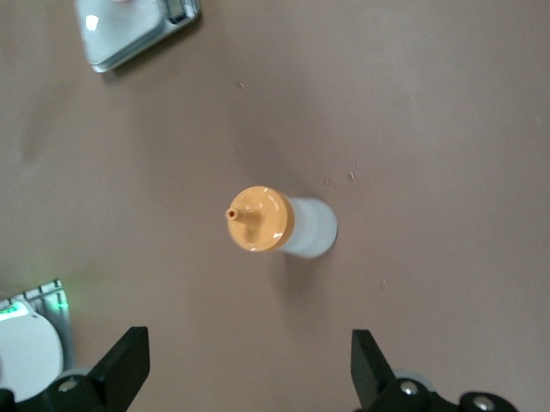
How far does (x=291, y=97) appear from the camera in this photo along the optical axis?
1.492 ft

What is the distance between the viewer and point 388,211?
0.395 m

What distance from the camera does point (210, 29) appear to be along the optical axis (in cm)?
51.4

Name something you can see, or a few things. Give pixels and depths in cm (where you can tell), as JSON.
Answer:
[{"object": "bottle", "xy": [296, 224]}, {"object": "orange nozzle cap", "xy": [257, 218], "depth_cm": 27.7}]

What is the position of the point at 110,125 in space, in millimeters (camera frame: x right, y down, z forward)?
(-270, -132, 566)

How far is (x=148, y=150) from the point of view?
1.745 ft

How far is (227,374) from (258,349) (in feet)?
0.188

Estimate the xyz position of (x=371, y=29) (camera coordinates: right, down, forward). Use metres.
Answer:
(0.119, -0.217, 0.426)

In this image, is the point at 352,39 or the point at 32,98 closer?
the point at 352,39

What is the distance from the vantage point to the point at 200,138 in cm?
49.9

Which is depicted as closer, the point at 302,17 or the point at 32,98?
the point at 302,17

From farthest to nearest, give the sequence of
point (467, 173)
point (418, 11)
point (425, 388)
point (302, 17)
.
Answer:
point (302, 17) → point (418, 11) → point (467, 173) → point (425, 388)

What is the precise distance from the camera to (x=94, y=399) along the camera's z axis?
101 mm

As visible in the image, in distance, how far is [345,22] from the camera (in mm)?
439

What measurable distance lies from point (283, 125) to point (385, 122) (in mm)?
129

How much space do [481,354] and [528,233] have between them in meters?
0.131

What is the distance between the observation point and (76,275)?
0.559 meters

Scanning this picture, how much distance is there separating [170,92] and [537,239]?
50.5 centimetres
